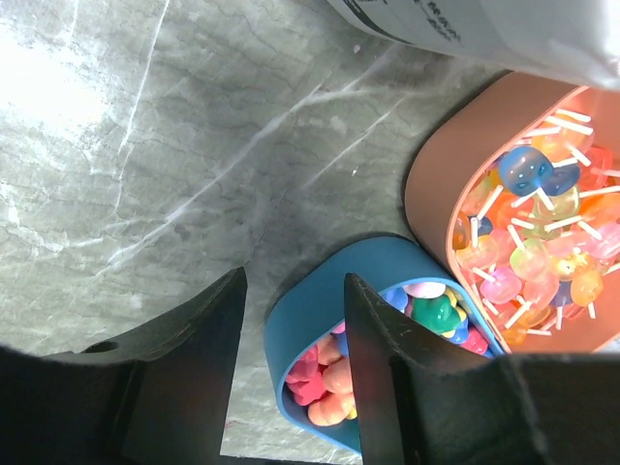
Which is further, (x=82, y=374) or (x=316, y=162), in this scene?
(x=316, y=162)

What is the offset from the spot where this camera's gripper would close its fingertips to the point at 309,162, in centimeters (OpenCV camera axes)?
(0.6, -4.9, 1.3)

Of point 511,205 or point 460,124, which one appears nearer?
point 460,124

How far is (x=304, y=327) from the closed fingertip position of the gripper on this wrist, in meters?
0.029

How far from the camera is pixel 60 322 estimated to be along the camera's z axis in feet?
0.542

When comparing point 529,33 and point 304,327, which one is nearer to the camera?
point 529,33

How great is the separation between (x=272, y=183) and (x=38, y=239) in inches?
3.68

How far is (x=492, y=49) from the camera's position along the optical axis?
7.0 centimetres

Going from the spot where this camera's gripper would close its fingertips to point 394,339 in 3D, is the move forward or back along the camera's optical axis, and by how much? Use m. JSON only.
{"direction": "back", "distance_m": 0.067}

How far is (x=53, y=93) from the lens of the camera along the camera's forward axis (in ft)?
0.401

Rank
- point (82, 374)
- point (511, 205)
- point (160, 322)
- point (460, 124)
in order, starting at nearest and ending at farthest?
point (82, 374) < point (160, 322) < point (460, 124) < point (511, 205)

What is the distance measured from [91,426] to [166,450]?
0.029 m

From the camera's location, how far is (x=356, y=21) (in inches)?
4.96

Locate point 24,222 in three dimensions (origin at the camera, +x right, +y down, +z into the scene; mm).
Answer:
(-106, -5, 140)

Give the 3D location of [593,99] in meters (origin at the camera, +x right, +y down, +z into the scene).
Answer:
(0.126, -0.060, 0.166)

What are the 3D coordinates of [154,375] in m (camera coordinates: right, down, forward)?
(-0.026, 0.024, 0.063)

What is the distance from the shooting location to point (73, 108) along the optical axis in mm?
126

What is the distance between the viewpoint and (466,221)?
7.13 inches

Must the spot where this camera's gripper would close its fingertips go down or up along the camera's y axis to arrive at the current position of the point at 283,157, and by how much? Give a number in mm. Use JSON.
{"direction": "up", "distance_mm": 50}

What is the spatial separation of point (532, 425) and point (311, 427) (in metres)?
0.182

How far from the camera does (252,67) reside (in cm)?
13.6

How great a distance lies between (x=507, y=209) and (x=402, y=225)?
51mm

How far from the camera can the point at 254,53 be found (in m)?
0.134

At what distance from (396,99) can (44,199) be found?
0.143 m

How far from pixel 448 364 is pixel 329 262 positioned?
124 millimetres

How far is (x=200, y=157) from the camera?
147 millimetres

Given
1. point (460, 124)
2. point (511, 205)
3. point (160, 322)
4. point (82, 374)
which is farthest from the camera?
point (511, 205)
